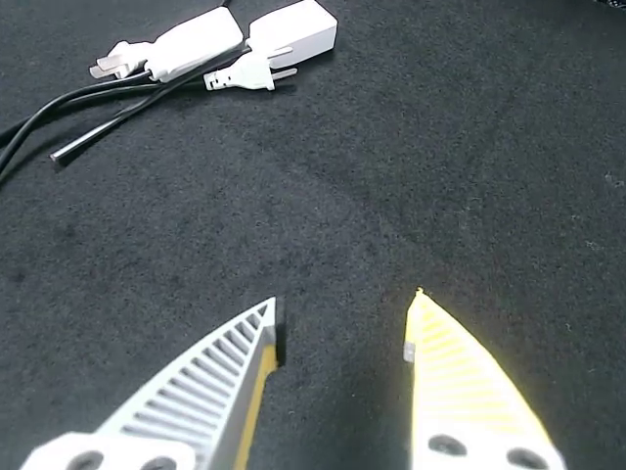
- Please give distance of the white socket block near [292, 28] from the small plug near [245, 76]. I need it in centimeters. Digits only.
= 4.2
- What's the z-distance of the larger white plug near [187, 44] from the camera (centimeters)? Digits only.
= 23.6
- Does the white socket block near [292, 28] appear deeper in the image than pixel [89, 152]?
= yes
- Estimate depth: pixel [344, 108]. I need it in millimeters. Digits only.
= 256
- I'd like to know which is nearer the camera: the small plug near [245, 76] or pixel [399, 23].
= small plug near [245, 76]
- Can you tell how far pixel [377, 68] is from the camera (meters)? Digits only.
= 0.277
